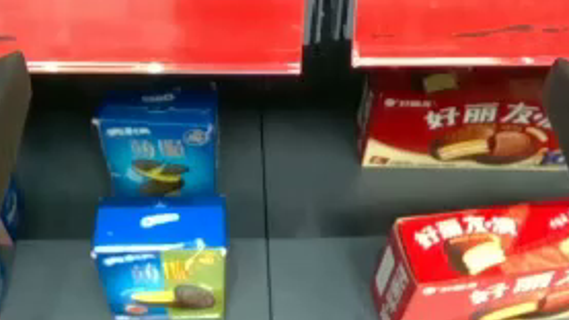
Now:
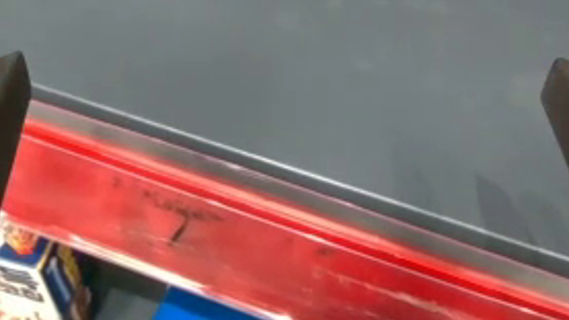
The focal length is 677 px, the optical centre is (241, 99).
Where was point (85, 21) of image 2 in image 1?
out of view
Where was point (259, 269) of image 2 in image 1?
out of view
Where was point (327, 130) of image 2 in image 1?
out of view
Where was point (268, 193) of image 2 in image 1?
out of view
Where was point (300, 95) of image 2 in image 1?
out of view
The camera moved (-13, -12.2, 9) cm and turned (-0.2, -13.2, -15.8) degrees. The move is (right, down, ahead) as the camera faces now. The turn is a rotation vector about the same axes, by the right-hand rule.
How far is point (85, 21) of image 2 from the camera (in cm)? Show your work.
In image 1: out of view, so can't triangulate
Estimated depth: about 22.9 cm
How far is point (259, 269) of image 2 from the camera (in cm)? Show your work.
In image 1: out of view, so can't triangulate
Estimated depth: about 19.6 cm
